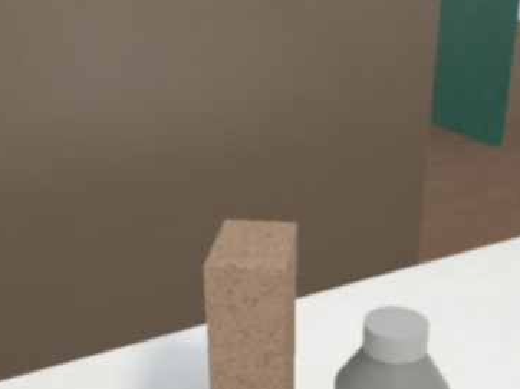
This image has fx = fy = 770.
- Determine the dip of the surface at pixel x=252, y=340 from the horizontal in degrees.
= 90
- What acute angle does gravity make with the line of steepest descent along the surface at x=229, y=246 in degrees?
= 90
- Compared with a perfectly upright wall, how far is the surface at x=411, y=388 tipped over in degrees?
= 33
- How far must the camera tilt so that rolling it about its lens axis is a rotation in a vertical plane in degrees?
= 21
